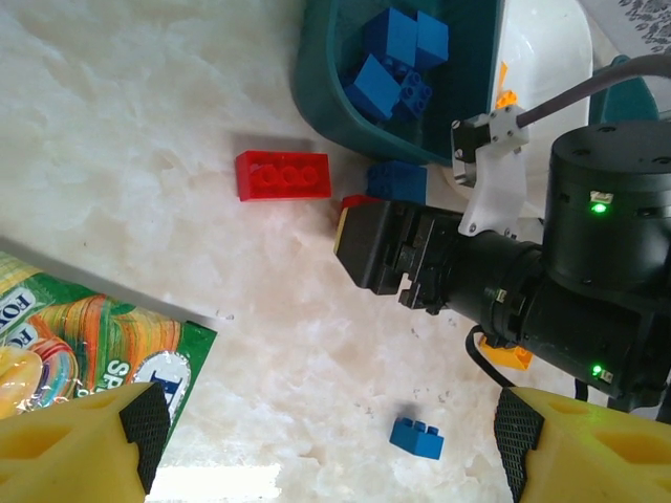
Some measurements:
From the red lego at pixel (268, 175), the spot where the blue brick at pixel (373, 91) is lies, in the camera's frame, 7.4 cm right, 7.1 cm up and 3.7 cm forward.
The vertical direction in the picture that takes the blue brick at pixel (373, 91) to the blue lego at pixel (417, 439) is down.
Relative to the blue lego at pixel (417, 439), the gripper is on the left.
